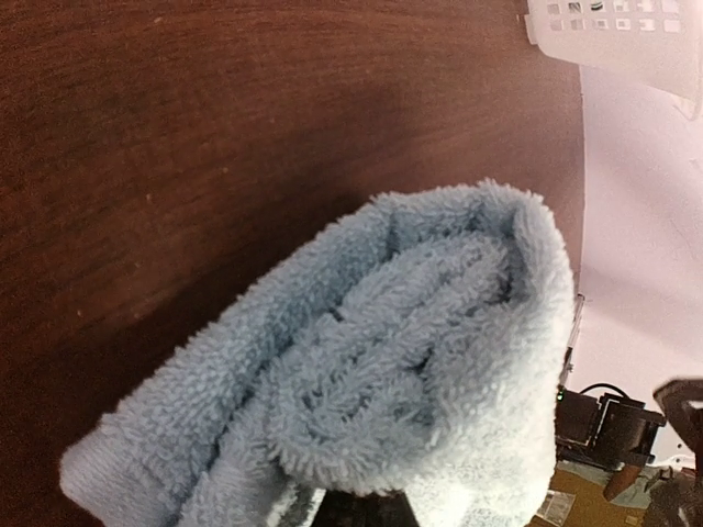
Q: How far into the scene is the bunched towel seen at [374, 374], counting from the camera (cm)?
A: around 6.4 cm
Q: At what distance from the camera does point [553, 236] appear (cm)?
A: around 7.1 cm
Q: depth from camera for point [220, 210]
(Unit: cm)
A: around 6.8 cm
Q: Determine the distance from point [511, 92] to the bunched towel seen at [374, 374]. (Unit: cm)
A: around 17.6 cm
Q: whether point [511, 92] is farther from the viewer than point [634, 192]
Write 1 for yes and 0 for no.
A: 0
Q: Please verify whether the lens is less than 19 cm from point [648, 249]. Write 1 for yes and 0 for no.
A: 0
